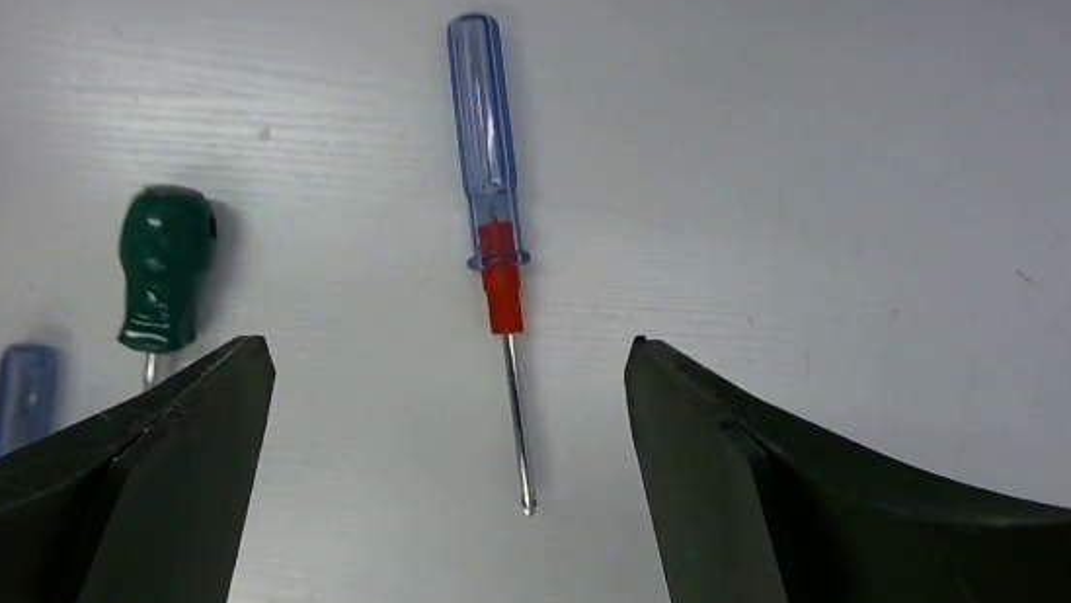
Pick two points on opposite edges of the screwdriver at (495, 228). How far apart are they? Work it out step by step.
Physical span ≈ 18.8 cm
Edge pixels: (474, 13), (523, 513)
Span in the image = √((523 - 474)² + (513 - 13)²) = 502 px
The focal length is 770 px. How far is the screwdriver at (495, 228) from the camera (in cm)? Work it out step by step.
Distance = focal length · physical span / span in the image = 770 · 18.8 / 502 = 28.8 cm
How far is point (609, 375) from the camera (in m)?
0.292
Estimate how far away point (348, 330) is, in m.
0.292
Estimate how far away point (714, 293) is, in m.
0.293
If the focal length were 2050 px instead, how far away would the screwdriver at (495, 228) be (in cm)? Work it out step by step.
Distance = focal length · physical span / span in the image = 2050 · 18.8 / 502 = 76.8 cm
